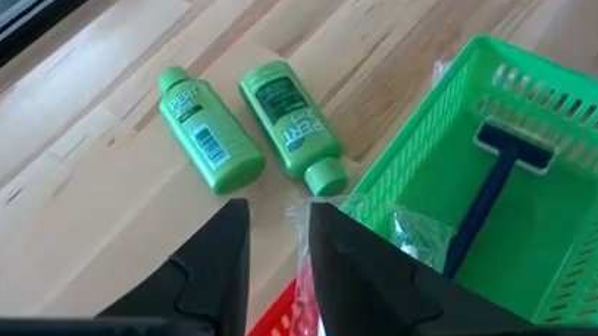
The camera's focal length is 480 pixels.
I'd like the distance from the camera to the blue-handled stick at (485,194). No need to be exact.
roughly 29 cm

Find the depth of the surface at (588,292). No need to be exact.
roughly 24 cm

Measure the surface at (122,201) to the blue-handled stick at (485,194), straight line. No need to be exact.
roughly 22 cm

Please tell me the depth of the surface at (213,260) as seen from the camera. No need to be exact.
roughly 7 cm

I need to know which is nearer the camera, the surface at (16,82) or the surface at (291,228).
the surface at (291,228)

Find the distance between the surface at (122,201) and the camera. No need to be exact.
roughly 29 cm

